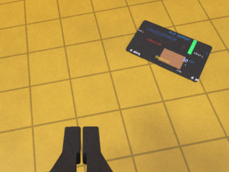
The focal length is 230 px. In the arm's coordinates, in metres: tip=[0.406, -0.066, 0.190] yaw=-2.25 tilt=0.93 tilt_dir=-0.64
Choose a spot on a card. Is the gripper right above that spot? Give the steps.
Card: pixel (170, 50)
Spot straight below the gripper: (88, 156)
Offset right in the image: about 0.098 m
Offset up in the image: about 0.115 m
Image right, in the arm's axes = (cos(yaw), sin(yaw)) = (cos(-2.25), sin(-2.25)) = (-0.628, -0.778)
Image up, in the arm's axes = (-sin(yaw), cos(yaw)) = (0.778, -0.628)
Move = offset right * image right + offset up * image up = 0.098 * (-0.628, -0.778) + 0.115 * (0.778, -0.628) = (0.028, -0.148) m
Target = tip + move = (0.406, -0.066) + (0.028, -0.148) = (0.434, -0.214) m
Distance to move = sqrt(0.028^2 + (-0.148)^2) = 0.151 m
Lined up (within 0.02 m)? 0.151 >= 0.02, so no
